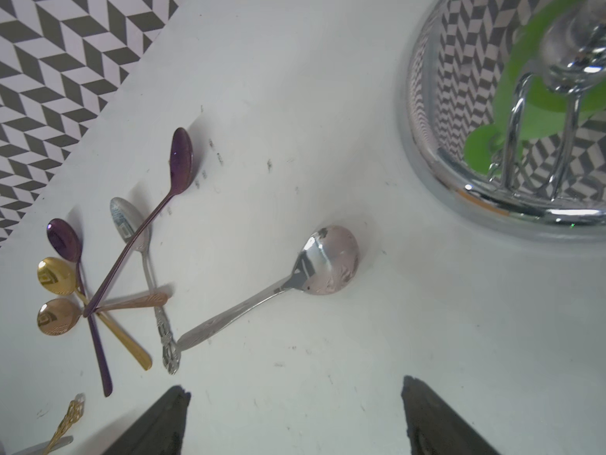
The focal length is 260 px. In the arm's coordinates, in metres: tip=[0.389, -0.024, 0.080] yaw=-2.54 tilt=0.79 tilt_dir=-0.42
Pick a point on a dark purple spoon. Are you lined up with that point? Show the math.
Dark purple spoon: pixel (180, 156)
Where the gripper would land if it went straight down: (341, 354)
Offset right in the image: about -0.134 m
Offset up in the image: about 0.148 m
Image right, in the arm's axes = (cos(yaw), sin(yaw)) = (cos(-2.54), sin(-2.54)) = (-0.824, -0.566)
Image up, in the arm's axes = (-sin(yaw), cos(yaw)) = (0.566, -0.824)
Move = offset right * image right + offset up * image up = -0.134 * (-0.824, -0.566) + 0.148 * (0.566, -0.824) = (0.194, -0.046) m
New position = tip + move = (0.389, -0.024) + (0.194, -0.046) = (0.583, -0.070) m
Distance to move = sqrt(0.194^2 + (-0.046)^2) = 0.199 m
Lined up (within 0.02 m)? 0.199 >= 0.02, so no
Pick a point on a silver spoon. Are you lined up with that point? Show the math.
Silver spoon: pixel (326, 265)
Where the gripper would land if it went straight down: (341, 354)
Offset right in the image: about -0.004 m
Offset up in the image: about 0.050 m
Image right, in the arm's axes = (cos(yaw), sin(yaw)) = (cos(-2.54), sin(-2.54)) = (-0.824, -0.566)
Image up, in the arm's axes = (-sin(yaw), cos(yaw)) = (0.566, -0.824)
Move = offset right * image right + offset up * image up = -0.004 * (-0.824, -0.566) + 0.050 * (0.566, -0.824) = (0.032, -0.039) m
New position = tip + move = (0.389, -0.024) + (0.032, -0.039) = (0.421, -0.063) m
Distance to move = sqrt(0.032^2 + (-0.039)^2) = 0.050 m
Lined up (within 0.02 m)? 0.050 >= 0.02, so no
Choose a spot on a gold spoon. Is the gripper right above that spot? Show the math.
Gold spoon: pixel (56, 276)
Where the gripper would land if it went straight down: (341, 354)
Offset right in the image: about -0.322 m
Offset up in the image: about 0.051 m
Image right, in the arm's axes = (cos(yaw), sin(yaw)) = (cos(-2.54), sin(-2.54)) = (-0.824, -0.566)
Image up, in the arm's axes = (-sin(yaw), cos(yaw)) = (0.566, -0.824)
Move = offset right * image right + offset up * image up = -0.322 * (-0.824, -0.566) + 0.051 * (0.566, -0.824) = (0.294, 0.140) m
New position = tip + move = (0.389, -0.024) + (0.294, 0.140) = (0.683, 0.116) m
Distance to move = sqrt(0.294^2 + 0.140^2) = 0.326 m
Lined up (within 0.02 m)? 0.326 >= 0.02, so no
